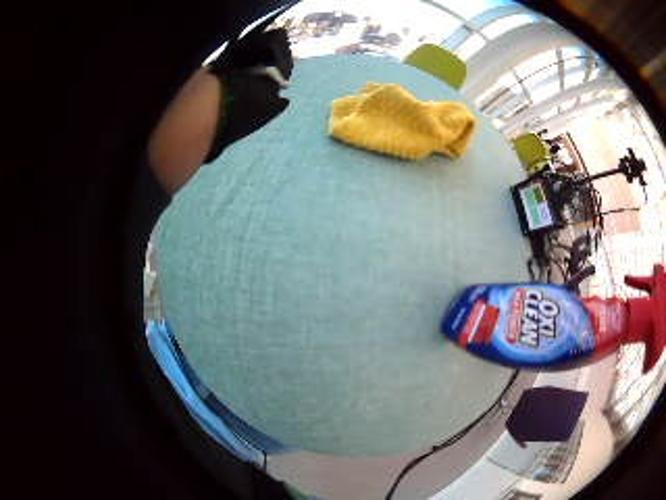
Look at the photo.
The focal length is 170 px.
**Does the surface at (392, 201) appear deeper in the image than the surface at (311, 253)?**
Yep.

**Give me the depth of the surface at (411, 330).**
15.9 centimeters.

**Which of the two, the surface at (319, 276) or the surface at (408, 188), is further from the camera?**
The surface at (408, 188).

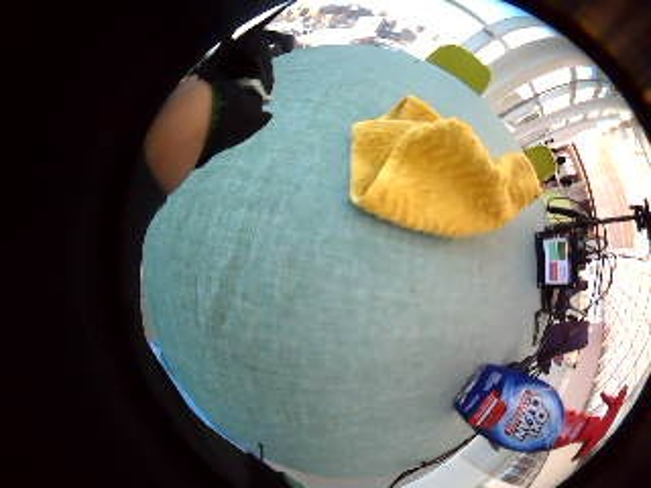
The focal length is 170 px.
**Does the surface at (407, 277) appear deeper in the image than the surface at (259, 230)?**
Yep.

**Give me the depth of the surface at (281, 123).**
11.3 centimeters.

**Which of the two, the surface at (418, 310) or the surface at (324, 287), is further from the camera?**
The surface at (418, 310).

